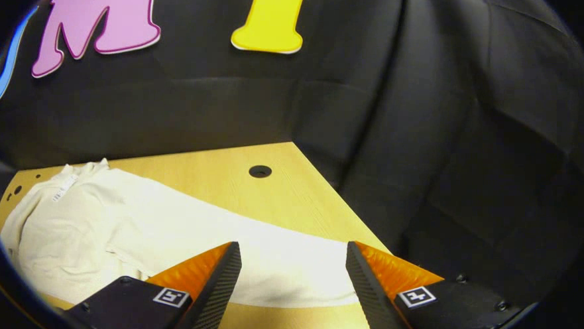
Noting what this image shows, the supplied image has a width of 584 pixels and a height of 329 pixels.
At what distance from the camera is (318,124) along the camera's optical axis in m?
0.643

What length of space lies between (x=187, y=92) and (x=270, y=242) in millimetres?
410

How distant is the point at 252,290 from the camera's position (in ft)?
0.797

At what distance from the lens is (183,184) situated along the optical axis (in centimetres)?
42.2

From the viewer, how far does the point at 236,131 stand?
0.567 m

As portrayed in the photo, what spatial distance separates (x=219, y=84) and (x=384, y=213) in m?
0.659

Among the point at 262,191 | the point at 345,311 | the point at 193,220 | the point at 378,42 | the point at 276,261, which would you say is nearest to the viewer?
the point at 345,311

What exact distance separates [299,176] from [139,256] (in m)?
0.389

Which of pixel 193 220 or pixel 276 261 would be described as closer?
pixel 276 261

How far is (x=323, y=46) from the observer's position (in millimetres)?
474

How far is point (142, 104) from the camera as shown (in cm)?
39.9

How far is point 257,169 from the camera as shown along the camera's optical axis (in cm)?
50.8

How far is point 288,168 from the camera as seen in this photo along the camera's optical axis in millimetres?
530

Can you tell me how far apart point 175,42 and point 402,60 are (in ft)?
1.941

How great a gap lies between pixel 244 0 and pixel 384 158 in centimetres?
61.2

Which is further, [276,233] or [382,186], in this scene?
[382,186]

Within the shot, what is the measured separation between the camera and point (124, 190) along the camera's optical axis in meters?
0.363

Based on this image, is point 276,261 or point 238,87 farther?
point 238,87

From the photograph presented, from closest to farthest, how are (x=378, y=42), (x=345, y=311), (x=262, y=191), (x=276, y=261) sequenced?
(x=345, y=311)
(x=276, y=261)
(x=262, y=191)
(x=378, y=42)

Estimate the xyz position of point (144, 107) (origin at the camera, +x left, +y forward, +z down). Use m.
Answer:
(0.358, 0.408, -0.149)

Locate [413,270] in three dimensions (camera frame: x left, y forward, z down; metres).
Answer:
(-0.067, 0.091, 0.068)

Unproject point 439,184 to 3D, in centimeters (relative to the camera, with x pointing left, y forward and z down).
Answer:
(-41.8, 50.1, 6.9)

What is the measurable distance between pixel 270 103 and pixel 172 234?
42.7 centimetres
